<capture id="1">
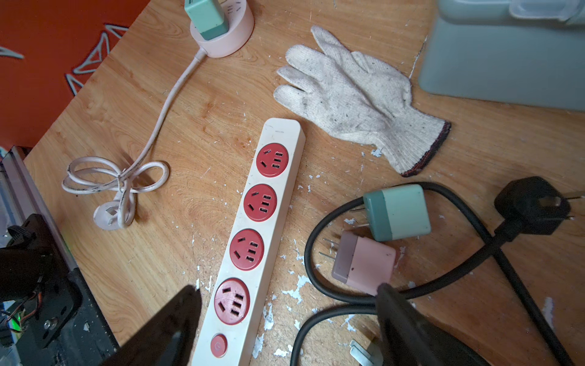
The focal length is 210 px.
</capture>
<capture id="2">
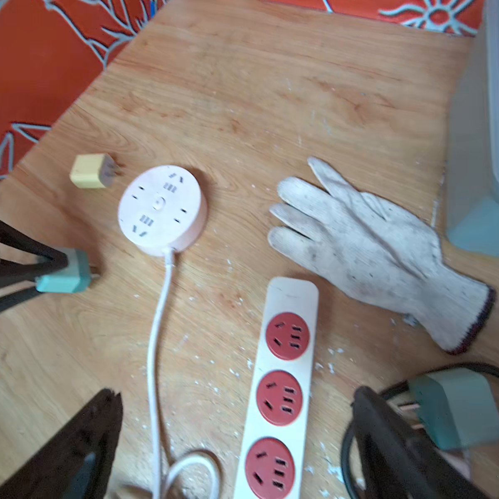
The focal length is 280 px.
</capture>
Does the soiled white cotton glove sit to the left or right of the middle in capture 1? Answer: Right.
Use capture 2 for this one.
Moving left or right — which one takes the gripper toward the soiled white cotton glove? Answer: Right.
